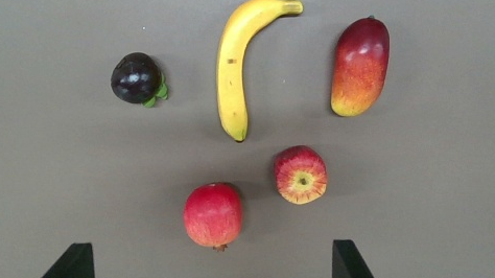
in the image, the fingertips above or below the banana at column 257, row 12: Below
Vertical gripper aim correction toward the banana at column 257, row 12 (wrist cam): Up
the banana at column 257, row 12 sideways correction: Right by 1 in
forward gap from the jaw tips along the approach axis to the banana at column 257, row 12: 13 in
